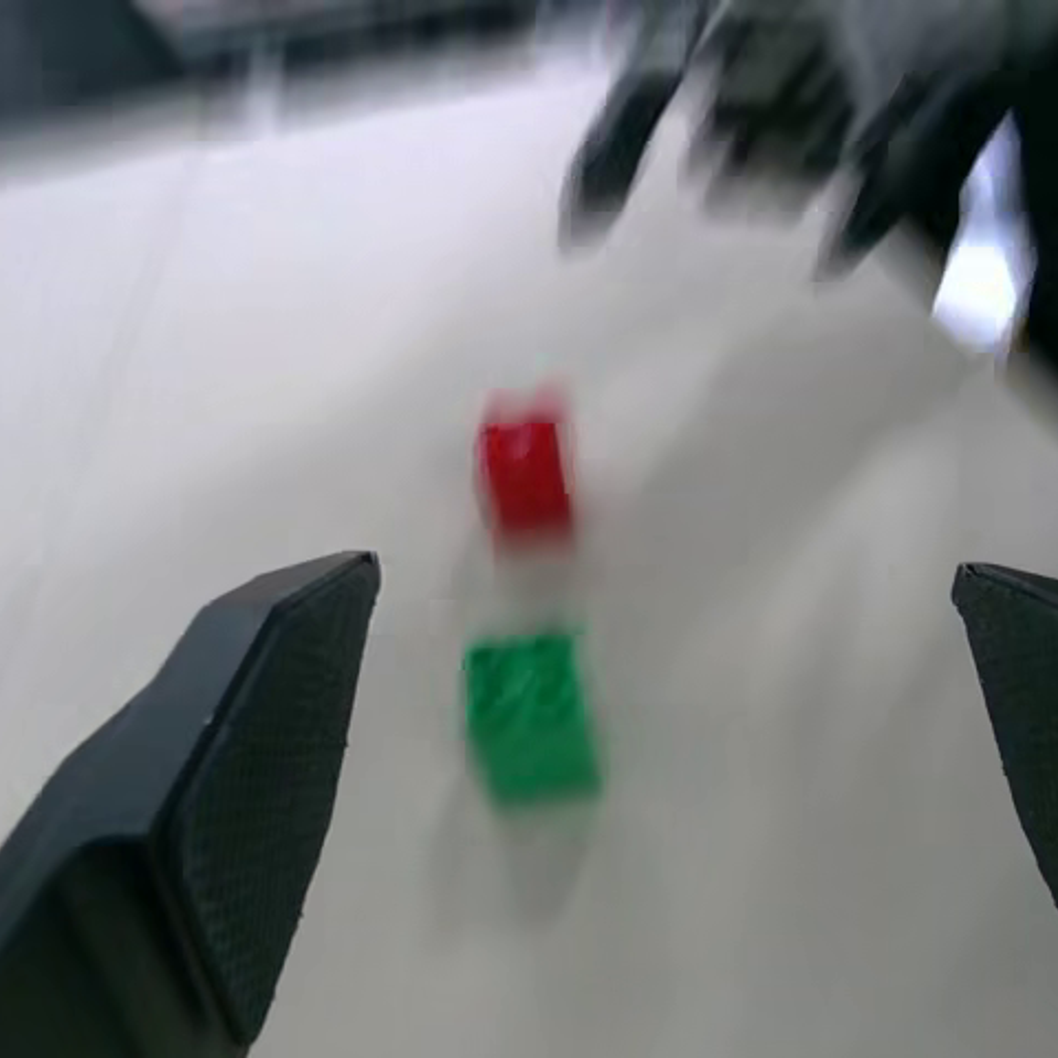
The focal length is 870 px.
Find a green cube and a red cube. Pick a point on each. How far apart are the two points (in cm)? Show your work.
Green cube: at (530, 726), depth ≈ 22.2 cm
Red cube: at (525, 474), depth ≈ 31.3 cm
Difference across the image ≈ 7.1 cm
Depth difference = 31.3 − 22.2 = 9.1 cm
Straight-line distance = √(difference across the image² + depth difference²) = √(7.1² + 9.1²) = 11.5 cm
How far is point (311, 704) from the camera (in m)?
0.079
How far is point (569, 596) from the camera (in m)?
0.301
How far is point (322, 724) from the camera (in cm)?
8.2
